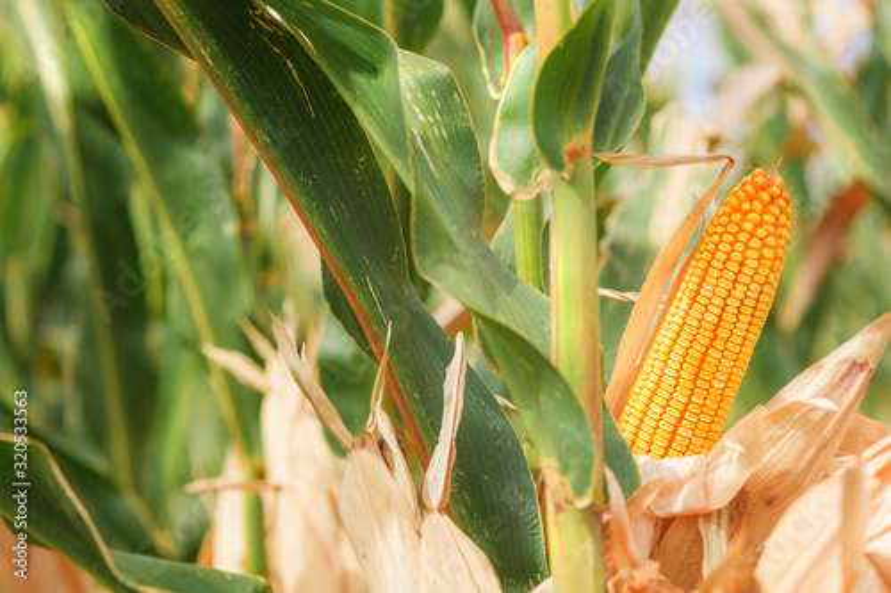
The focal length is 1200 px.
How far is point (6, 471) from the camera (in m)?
0.702
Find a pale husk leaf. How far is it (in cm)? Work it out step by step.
Position in the image: (446, 433)
Endpoints: (433, 510), (462, 333)
Size in pixels = sqrt((462 - 433)^2 + (510 - 333)^2) = 179 px
True size: about 9.5 cm
Depth = focal length * true size / size in pixels = 1200 * 9.5 / 179 = 63.7 cm
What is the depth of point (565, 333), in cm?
60.7
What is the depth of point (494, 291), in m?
0.633
